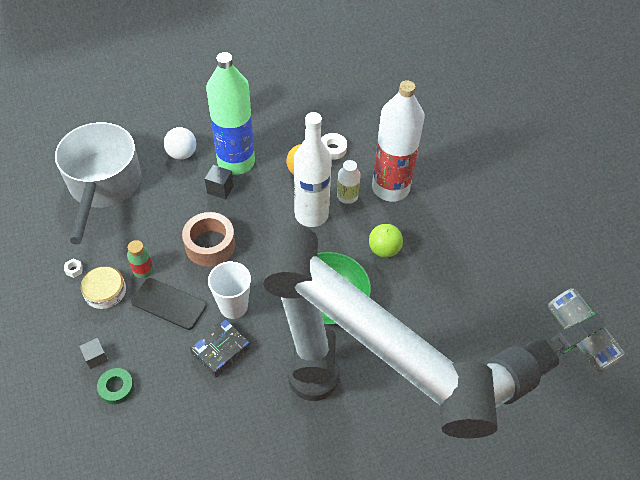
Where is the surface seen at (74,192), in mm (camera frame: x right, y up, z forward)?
(-538, 104, 1571)

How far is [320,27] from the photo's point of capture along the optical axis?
195.1 centimetres

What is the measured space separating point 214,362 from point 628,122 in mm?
1172

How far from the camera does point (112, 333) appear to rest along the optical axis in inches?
55.95

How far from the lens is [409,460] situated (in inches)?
50.84

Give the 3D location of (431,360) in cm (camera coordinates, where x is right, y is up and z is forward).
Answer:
(15.0, -16.2, 96.5)

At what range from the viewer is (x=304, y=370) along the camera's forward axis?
125.3 cm

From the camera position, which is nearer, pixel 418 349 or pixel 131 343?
pixel 418 349

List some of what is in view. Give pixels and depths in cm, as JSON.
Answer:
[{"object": "nut", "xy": [71, 265], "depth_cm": 150.0}]

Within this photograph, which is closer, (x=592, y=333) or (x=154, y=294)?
(x=592, y=333)

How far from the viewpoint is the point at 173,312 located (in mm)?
1441

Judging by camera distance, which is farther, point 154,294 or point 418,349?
point 154,294

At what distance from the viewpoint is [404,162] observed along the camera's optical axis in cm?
151.2

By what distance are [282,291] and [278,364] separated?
15.73 inches

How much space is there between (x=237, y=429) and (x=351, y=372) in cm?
24.1

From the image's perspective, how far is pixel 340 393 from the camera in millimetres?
1360

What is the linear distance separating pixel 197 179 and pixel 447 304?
2.070 ft

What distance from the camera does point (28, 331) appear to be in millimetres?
1420
